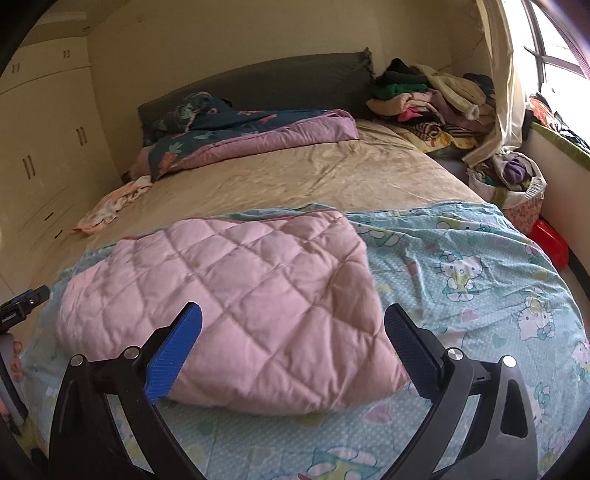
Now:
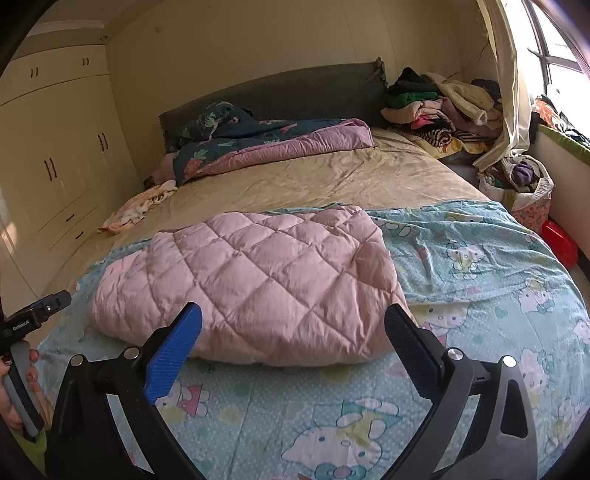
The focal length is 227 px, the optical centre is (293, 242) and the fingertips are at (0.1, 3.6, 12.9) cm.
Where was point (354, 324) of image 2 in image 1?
[326, 377]
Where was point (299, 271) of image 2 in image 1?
[260, 303]
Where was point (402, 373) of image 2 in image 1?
[384, 418]
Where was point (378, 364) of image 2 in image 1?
[356, 409]
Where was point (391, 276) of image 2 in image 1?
[374, 313]
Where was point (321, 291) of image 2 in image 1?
[286, 333]
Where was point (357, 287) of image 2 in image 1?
[332, 324]
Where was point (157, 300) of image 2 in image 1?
[108, 330]
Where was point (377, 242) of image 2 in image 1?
[358, 263]
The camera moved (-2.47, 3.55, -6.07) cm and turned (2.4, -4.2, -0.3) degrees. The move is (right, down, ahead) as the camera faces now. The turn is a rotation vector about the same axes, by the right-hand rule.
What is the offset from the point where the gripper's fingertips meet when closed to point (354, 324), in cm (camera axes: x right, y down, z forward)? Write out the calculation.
Same point in image 1: (326, 377)
Lens distortion: too large to triangulate
Depth by eye ≈ 21.8 cm
Right of the camera ≈ 6.3 cm
Down from the camera ≈ 8.5 cm
Offset = (right, down, depth) - fingertips = (6.3, 8.5, 21.8) - (0.1, 3.6, 12.9) = (6.2, 4.9, 8.9) cm
Between the fingers? no
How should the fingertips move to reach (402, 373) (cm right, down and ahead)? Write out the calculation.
Same point in image 1: (384, 418)
Lens distortion: too large to triangulate
Depth by eye ≈ 21.3 cm
Right of the camera ≈ 13.0 cm
Down from the camera ≈ 15.6 cm
Offset = (right, down, depth) - fingertips = (13.0, 15.6, 21.3) - (0.1, 3.6, 12.9) = (12.9, 12.0, 8.4) cm
Between the fingers? no
